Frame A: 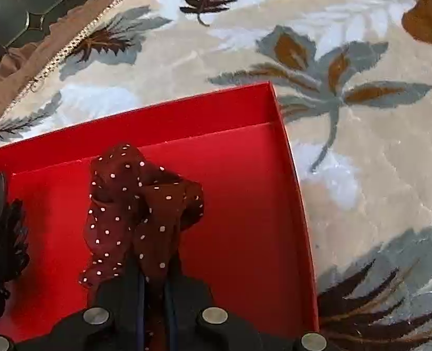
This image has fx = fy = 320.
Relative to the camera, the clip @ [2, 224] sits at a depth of 16 centimetres.
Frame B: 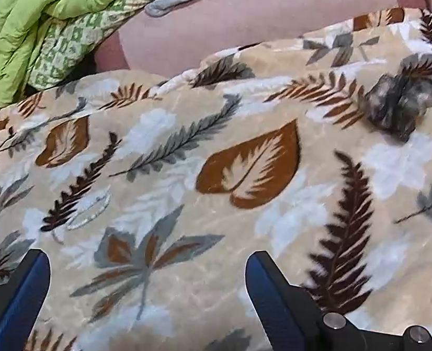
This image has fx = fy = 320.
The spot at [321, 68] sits 51 centimetres from the camera.
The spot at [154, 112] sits 55 centimetres from the camera.
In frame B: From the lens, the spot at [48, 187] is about 50 centimetres away.
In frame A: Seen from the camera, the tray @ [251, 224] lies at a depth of 17 centimetres.
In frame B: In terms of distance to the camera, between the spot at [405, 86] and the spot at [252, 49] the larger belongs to the spot at [252, 49].
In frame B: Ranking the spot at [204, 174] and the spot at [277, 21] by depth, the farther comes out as the spot at [277, 21].
